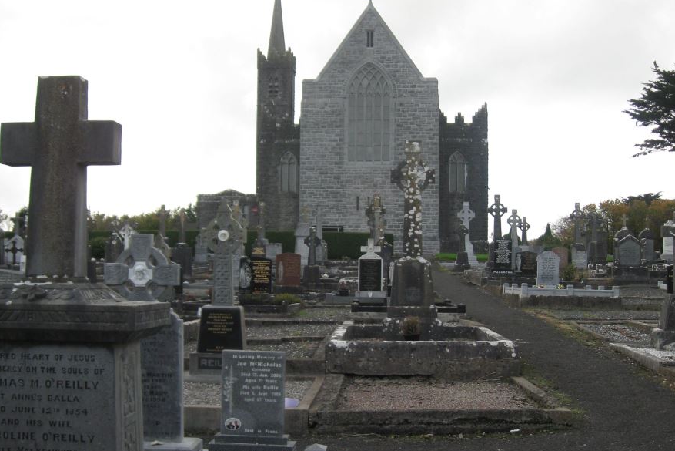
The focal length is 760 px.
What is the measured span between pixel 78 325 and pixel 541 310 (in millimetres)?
15642

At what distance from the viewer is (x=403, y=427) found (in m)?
6.89

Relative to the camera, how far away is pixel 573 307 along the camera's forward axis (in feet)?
61.6

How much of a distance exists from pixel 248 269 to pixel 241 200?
26690 mm

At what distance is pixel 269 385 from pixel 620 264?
22.8m

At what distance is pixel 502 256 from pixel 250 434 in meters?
21.7

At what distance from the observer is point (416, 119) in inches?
1685

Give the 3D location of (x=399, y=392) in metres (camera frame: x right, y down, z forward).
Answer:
(0.67, 1.82, 8.34)

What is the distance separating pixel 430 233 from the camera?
41894mm

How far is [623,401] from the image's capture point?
7986mm

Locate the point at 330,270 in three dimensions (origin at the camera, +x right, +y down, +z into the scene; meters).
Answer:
(-0.27, 1.75, 29.67)

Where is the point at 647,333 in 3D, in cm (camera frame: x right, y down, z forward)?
(551, 191, 1354)

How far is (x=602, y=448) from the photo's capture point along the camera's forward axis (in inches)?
245

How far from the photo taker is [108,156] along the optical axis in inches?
164

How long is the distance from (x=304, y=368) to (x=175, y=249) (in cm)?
1700

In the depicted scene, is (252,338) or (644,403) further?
(252,338)

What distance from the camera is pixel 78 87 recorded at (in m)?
4.23

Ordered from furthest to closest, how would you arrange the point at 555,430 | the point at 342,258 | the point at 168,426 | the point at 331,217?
the point at 331,217
the point at 342,258
the point at 555,430
the point at 168,426

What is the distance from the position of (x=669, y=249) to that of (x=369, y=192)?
19935 millimetres

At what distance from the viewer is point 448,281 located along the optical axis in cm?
2796

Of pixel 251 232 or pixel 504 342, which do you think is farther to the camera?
pixel 251 232

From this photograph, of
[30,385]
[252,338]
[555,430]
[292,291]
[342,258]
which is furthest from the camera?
[342,258]

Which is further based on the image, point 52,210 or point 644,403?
point 644,403
